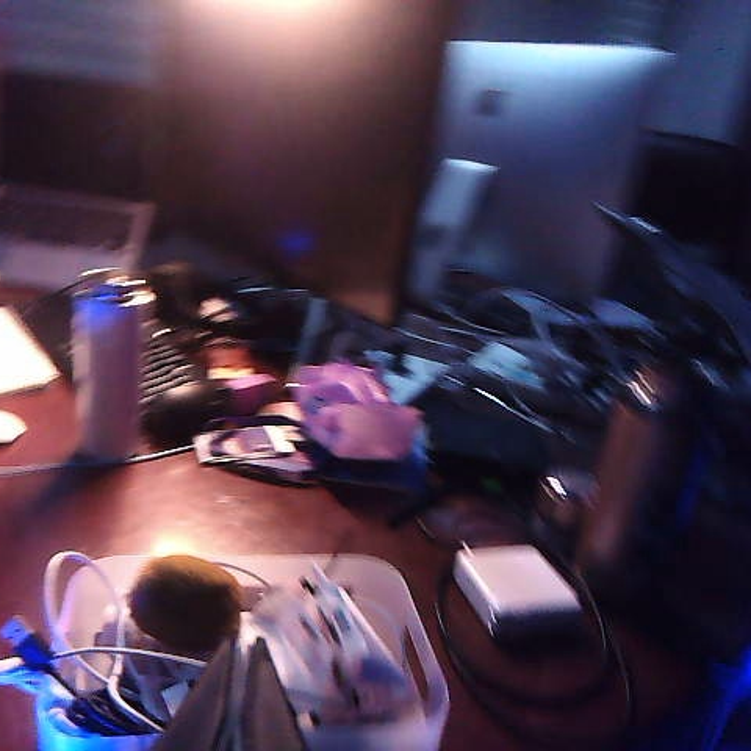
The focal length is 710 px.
Which is the wider of the two in real life, the kiwi or the white adapter? Return JSON.
=> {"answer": "white adapter"}
Assuming the camera doesn't move, which way should the kiwi be pushed sideways so it sits in the horizontal centre of the image? Return JSON.
=> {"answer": "right"}
Imagine someone sliding the kiwi over to the white adapter. Right or left, in the image? Return JSON.
=> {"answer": "right"}
